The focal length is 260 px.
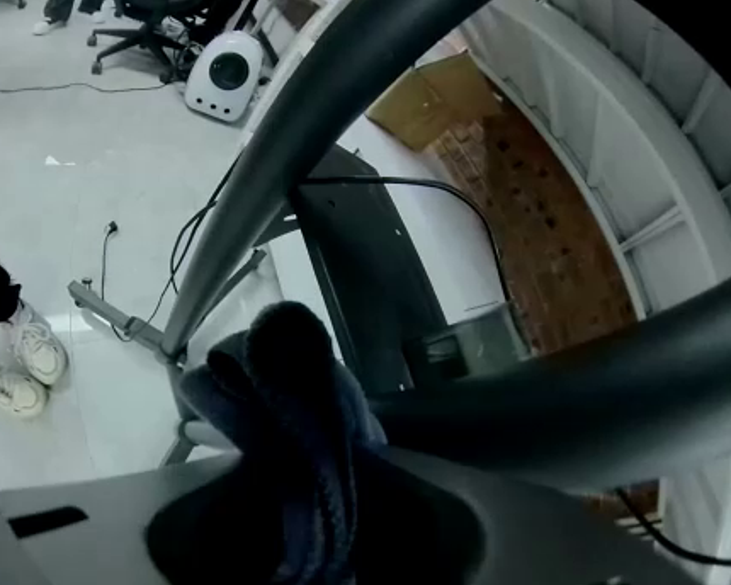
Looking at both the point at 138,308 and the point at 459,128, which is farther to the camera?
the point at 459,128

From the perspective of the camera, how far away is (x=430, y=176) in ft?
2.30

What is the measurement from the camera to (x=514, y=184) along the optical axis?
91.6 centimetres

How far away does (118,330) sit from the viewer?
46.4 cm

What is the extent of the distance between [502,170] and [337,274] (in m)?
1.02

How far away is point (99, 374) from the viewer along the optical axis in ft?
1.29

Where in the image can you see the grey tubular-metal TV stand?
(330, 111)

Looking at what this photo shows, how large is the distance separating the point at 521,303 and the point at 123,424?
127.8 centimetres

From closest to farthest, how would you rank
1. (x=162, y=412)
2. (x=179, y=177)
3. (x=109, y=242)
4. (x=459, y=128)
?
(x=162, y=412), (x=109, y=242), (x=179, y=177), (x=459, y=128)

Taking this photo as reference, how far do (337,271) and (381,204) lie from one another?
6.56 inches

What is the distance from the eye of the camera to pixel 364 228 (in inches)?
11.28

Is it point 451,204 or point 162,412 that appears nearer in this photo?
point 162,412

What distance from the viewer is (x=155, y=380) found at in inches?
19.22

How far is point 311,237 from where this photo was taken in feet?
0.71

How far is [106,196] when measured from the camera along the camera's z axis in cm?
56.5

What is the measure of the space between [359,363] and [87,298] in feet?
2.07

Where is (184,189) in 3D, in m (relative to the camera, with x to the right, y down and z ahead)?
(-0.658, -0.405, 0.791)

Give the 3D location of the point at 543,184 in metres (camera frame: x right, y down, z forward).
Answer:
(0.655, -0.398, 0.850)
